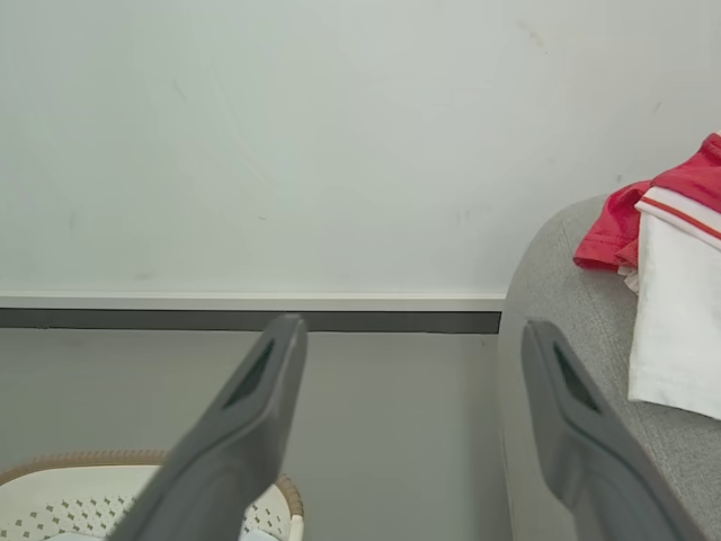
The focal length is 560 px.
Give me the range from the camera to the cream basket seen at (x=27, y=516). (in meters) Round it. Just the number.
0.51
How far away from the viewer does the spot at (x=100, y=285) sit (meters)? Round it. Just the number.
0.89
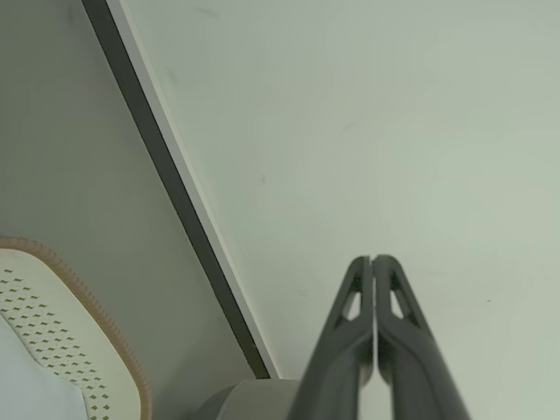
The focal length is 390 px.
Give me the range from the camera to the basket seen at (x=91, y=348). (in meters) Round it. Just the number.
0.48
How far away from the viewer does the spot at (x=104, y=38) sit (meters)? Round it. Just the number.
0.71
